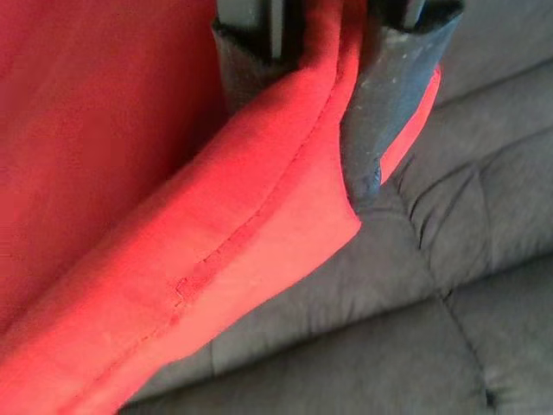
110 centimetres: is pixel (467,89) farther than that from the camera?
no

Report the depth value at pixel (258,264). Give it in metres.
0.069

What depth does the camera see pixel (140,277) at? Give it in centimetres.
6.1

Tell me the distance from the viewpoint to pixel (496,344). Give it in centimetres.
52.9

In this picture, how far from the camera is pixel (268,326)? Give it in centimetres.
60.9

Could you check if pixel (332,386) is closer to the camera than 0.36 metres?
no

